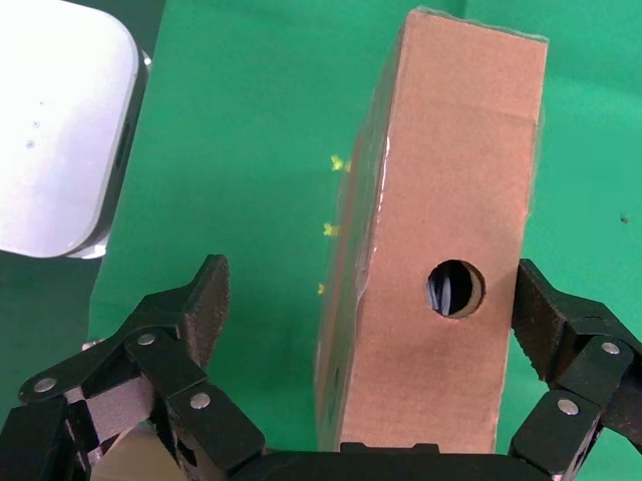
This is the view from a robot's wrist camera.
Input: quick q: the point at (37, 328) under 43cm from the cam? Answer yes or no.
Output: no
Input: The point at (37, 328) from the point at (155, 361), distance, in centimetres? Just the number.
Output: 116.7
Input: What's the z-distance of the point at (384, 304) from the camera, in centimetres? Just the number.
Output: 13.1
